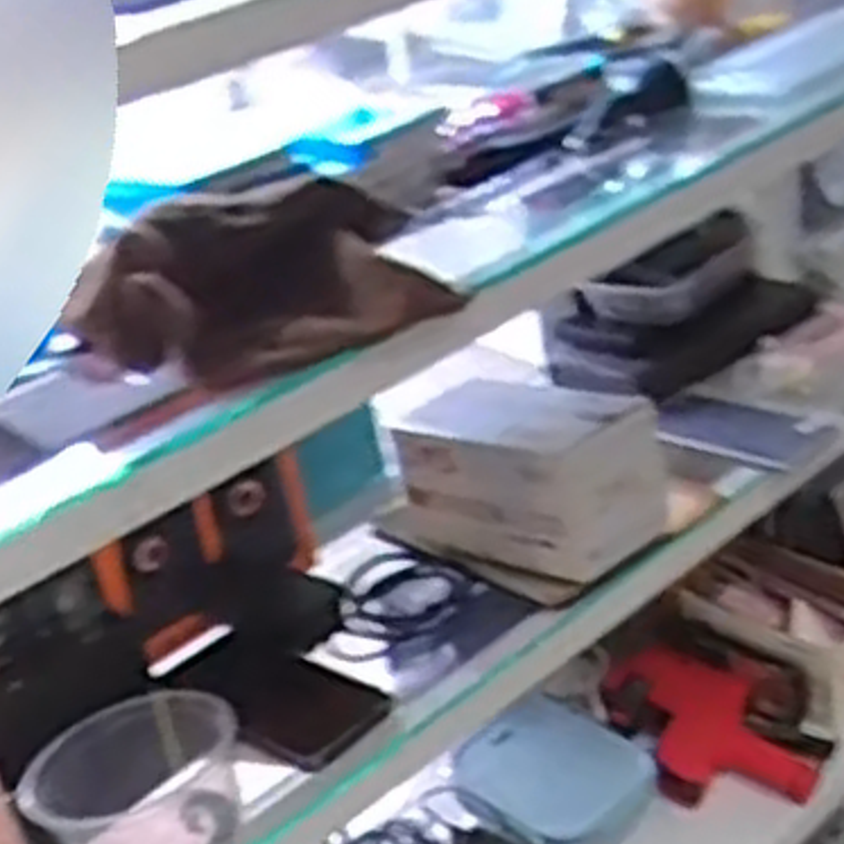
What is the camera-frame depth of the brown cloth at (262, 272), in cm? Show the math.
Edges: (68, 333), (406, 219)
Physical size parallel to the image plane ~ 19.4 cm
Size in the image = sqrt((406 - 68)**2 + (333 - 219)**2) = 357 px
Focal length ~ 1440 px
Depth = focal length * physical size / size in the image = 1440 * 19.4 / 357 = 78.3 cm
